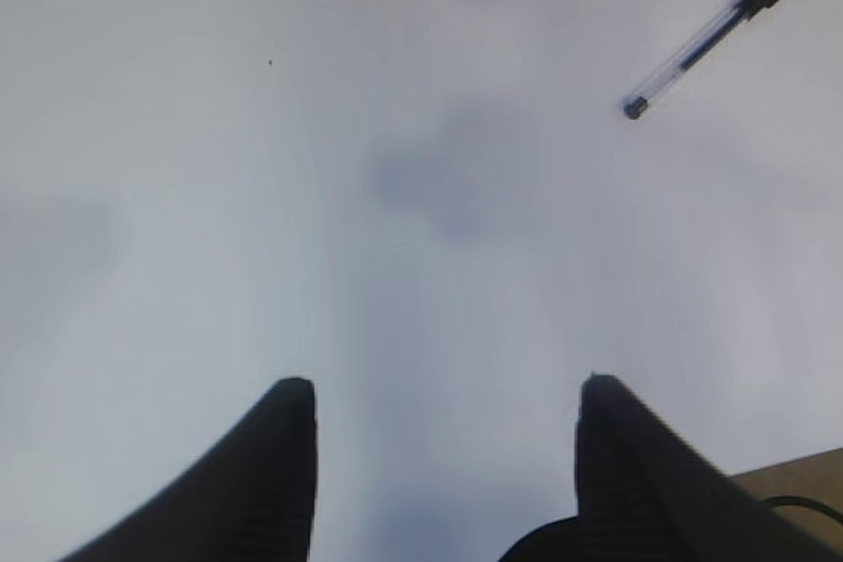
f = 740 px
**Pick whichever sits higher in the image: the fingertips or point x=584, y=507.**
the fingertips

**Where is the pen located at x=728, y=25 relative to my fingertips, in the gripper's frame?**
right by 5.7in; up by 1.4in; forward by 11.6in

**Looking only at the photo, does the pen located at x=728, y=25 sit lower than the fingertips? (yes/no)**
no

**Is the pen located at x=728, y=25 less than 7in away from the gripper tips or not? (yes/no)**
no

